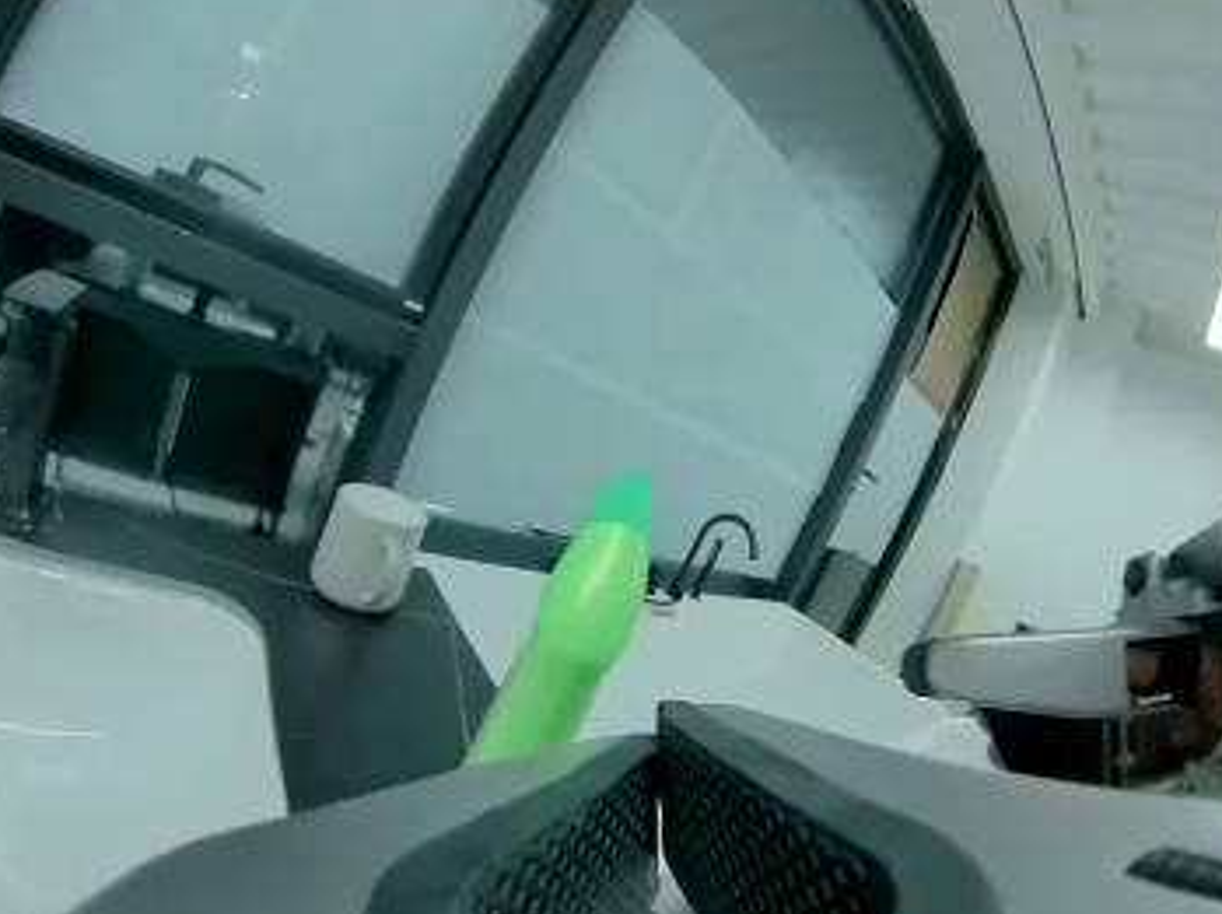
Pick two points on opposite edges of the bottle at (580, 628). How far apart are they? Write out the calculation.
Real size ≈ 3.9 cm
Edge pixels: (536, 608), (625, 649)
Size in the image = √((625 − 536)² + (649 − 608)²) = 98 px
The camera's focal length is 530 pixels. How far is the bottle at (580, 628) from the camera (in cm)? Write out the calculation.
Distance = focal length × real size ÷ size in the image = 530 × 3.9 ÷ 98 = 21.1 cm
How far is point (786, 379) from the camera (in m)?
1.64
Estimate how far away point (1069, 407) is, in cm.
264.7
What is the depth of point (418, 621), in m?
0.45
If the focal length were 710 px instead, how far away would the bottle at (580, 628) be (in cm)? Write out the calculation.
Distance = focal length × real size ÷ size in the image = 710 × 3.9 ÷ 98 = 28.3 cm
